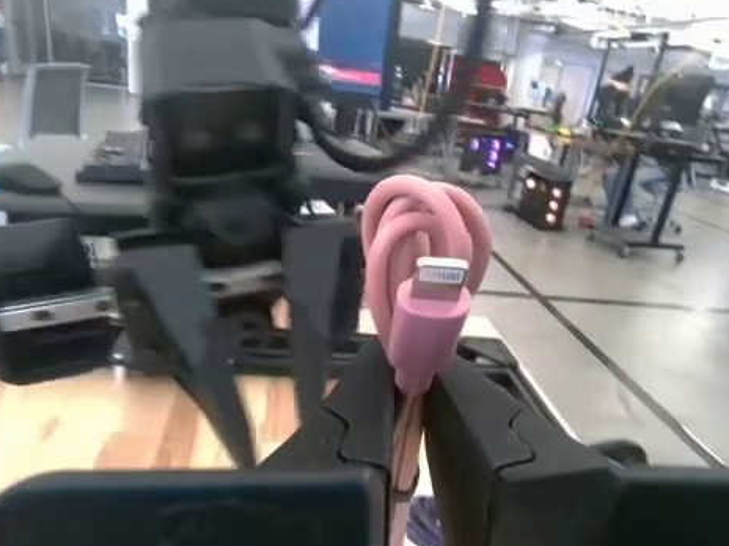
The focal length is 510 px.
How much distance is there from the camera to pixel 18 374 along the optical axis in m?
0.187

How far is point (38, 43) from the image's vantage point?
4.117 meters

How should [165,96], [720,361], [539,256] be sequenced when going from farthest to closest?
[539,256] → [720,361] → [165,96]

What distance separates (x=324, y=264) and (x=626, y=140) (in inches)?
167.09

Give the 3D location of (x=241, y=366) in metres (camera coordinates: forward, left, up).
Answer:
(0.533, 0.128, -0.097)

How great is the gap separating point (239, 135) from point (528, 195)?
4.515 m

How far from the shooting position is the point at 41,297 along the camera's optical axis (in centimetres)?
18.1

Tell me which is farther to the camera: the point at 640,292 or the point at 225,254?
the point at 640,292

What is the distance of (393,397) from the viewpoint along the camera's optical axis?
0.270 ft

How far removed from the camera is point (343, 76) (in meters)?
0.786

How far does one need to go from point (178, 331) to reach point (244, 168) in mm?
72

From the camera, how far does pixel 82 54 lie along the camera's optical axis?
4181 mm

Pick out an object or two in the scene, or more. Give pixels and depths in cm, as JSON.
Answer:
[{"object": "grey-tipped plug", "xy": [432, 276], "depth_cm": 7.9}]

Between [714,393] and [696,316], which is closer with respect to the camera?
[714,393]

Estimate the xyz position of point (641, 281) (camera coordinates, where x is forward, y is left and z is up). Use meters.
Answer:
(3.554, -1.907, -0.061)

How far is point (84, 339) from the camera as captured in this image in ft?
0.649

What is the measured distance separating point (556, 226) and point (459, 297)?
457.1 cm

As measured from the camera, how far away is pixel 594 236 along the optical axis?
421.7 centimetres
